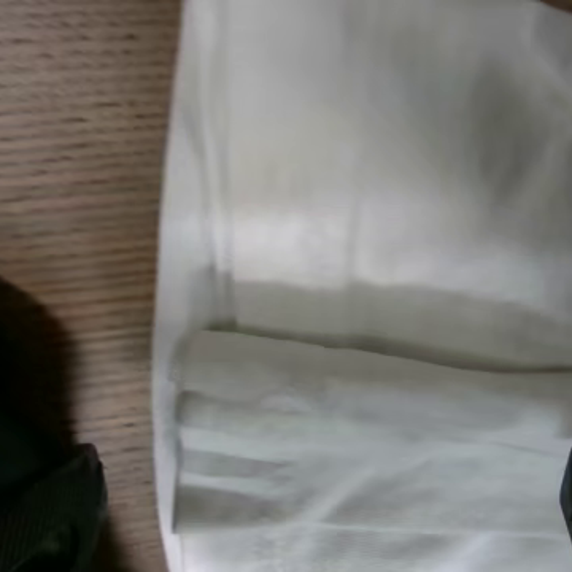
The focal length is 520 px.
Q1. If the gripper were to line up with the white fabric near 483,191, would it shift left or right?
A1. right

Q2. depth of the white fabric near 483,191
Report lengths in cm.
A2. 10.9 cm

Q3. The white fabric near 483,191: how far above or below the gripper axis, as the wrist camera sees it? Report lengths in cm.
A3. 4.3 cm up

